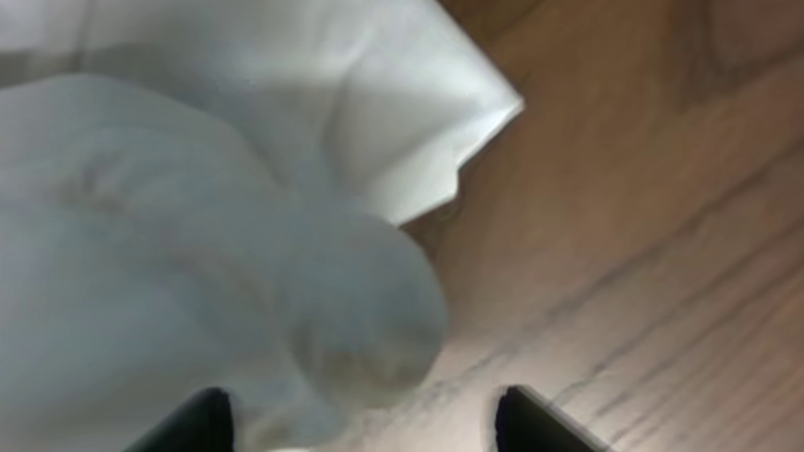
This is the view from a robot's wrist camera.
Please give the horizontal and the vertical move that line up the jaws with the white cloth at pixel (x=119, y=250). I need it in inches. Return JSON. Positive means right and down.
Answer: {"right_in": -3, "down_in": 0}
Quick check: fingertips to the white cloth at pixel (x=119, y=250), along the approach axis, how far? I need it in inches. Return JSON.
Answer: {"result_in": 2}
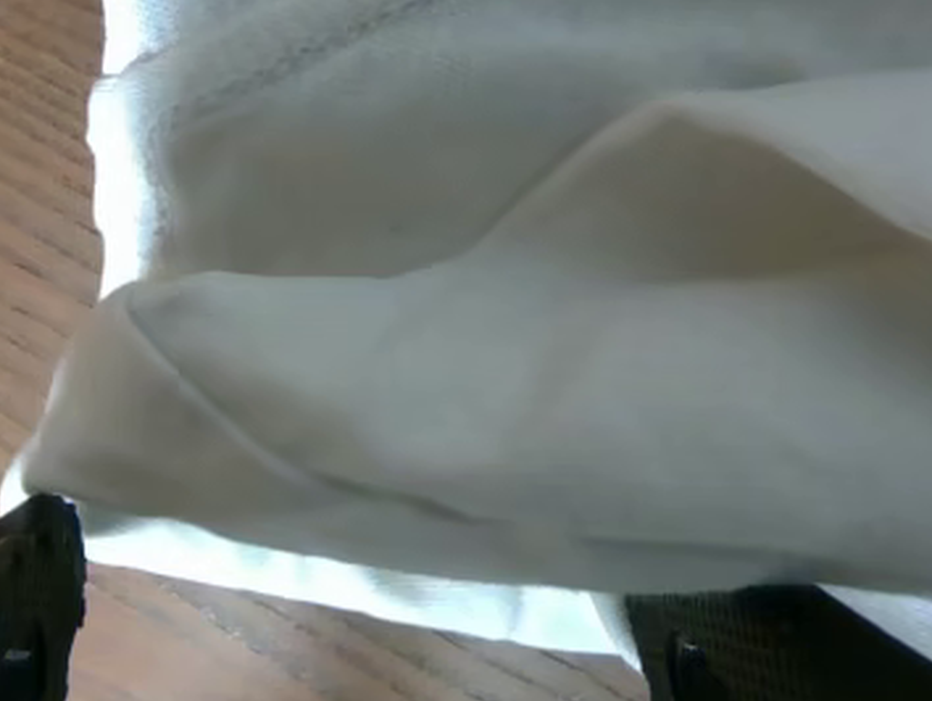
Please give the horizontal and the vertical move that line up the jaws with the white cloth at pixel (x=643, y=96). I need it in inches. Return JSON. Use signs: + is right and down.
Answer: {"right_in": 1, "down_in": -2}
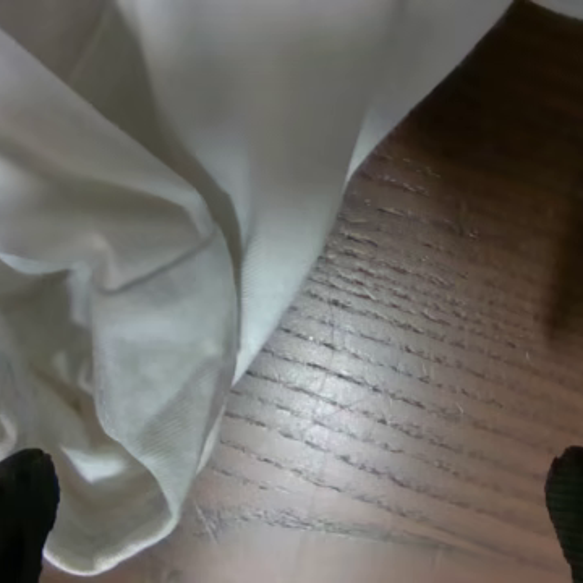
Please give the horizontal and the vertical move that line up the jaws with the white cloth at pixel (x=70, y=217). I need it in inches. Return JSON. Count right and down as positive.
Answer: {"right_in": -1, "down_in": -2}
